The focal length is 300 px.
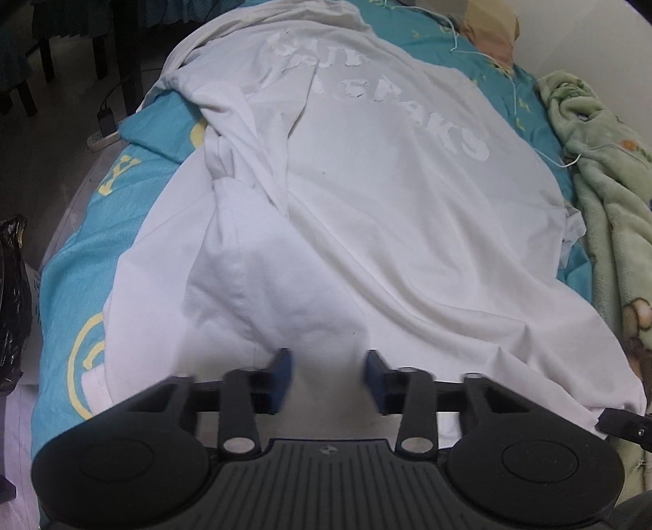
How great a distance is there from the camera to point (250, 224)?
147 millimetres

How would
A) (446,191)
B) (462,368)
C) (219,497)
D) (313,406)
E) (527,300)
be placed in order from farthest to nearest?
(446,191)
(527,300)
(462,368)
(313,406)
(219,497)

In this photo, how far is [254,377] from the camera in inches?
3.97

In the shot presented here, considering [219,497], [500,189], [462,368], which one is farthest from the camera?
[500,189]

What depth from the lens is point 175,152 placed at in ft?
0.695

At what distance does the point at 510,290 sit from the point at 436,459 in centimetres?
21.5

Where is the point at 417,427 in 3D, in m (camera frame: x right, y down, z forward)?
(0.022, 0.035, 0.067)

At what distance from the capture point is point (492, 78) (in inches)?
22.16

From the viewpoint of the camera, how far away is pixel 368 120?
27.8 centimetres

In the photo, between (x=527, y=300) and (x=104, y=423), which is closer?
(x=104, y=423)

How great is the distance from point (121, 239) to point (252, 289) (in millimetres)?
117

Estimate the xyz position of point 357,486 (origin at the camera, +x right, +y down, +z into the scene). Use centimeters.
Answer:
(0.5, 3.9, 4.9)

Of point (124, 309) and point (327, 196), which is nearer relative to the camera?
point (124, 309)

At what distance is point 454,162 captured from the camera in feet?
0.984

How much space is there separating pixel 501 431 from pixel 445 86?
47.2 cm

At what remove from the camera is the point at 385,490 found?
4.7 centimetres

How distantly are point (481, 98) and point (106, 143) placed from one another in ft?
2.927

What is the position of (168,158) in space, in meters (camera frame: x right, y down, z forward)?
(-0.133, -0.104, 0.212)

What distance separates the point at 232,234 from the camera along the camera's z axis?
0.143m

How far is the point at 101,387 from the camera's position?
5.51 inches

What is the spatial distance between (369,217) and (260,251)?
0.357ft

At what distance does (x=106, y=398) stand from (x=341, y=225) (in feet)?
0.656

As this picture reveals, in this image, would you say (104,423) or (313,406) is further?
(313,406)
